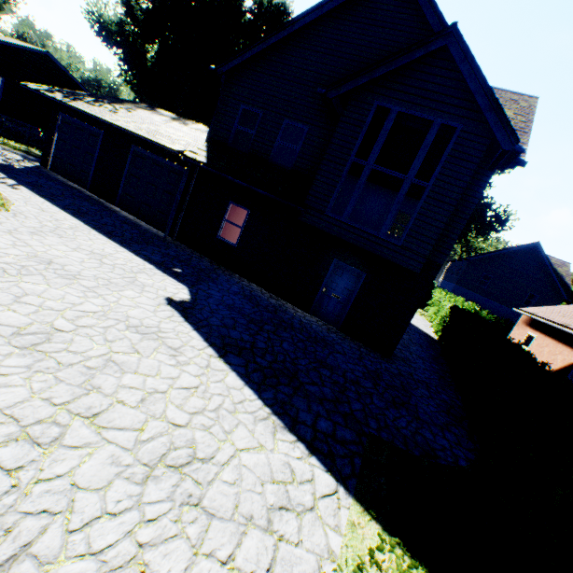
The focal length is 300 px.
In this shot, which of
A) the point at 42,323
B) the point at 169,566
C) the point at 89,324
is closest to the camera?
the point at 169,566

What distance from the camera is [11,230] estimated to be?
7.36m

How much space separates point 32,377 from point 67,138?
16.9m

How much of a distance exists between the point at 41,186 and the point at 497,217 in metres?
51.8

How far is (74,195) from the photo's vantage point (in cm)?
1323

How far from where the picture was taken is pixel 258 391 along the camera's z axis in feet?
17.5

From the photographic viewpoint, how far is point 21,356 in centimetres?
394

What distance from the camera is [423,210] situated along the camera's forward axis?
839 centimetres

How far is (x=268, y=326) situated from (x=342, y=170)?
5259mm

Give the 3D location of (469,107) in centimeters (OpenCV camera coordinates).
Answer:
(485, -472, 783)

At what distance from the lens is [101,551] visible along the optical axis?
2430 mm

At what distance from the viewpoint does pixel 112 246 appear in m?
9.18

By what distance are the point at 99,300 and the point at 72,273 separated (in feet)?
3.94

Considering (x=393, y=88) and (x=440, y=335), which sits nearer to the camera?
(x=393, y=88)

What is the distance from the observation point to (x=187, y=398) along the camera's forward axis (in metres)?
4.45

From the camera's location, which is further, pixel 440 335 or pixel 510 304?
pixel 510 304

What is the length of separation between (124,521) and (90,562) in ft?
1.16

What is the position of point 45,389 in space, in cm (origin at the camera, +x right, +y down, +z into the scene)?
(-288, 124, 361)

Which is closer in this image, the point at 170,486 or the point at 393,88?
the point at 170,486

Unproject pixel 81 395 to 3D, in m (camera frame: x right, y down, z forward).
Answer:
(-2.54, 1.35, 3.75)

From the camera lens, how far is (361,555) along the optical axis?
129 inches

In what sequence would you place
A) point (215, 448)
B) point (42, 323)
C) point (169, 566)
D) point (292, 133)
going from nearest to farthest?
point (169, 566) < point (215, 448) < point (42, 323) < point (292, 133)

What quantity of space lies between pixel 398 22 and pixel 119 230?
38.1ft
